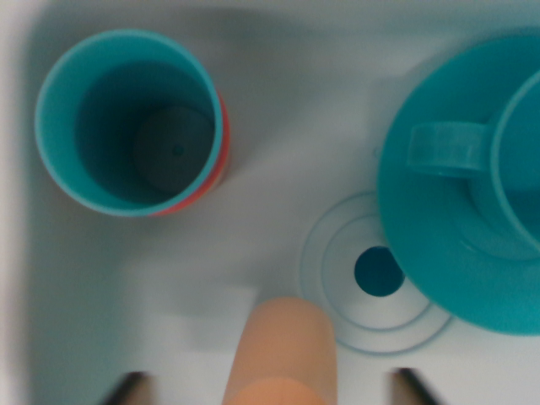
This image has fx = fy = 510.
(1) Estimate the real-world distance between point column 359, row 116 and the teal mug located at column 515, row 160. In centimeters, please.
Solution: 5.5
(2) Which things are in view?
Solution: Two cups, a saucer, a pale basin, an orange object
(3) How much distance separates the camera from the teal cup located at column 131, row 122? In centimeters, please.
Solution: 15.9
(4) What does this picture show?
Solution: It is a view from above into a pale basin with a dark round hole, holding a teal cup with a handle on a teal saucer, another cup that is teal inside and red outside, and a blurry orange object at the bottom edge.
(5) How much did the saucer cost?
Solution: Can't tell from the photo
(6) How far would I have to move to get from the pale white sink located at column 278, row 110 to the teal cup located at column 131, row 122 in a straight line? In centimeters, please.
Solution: 5.2
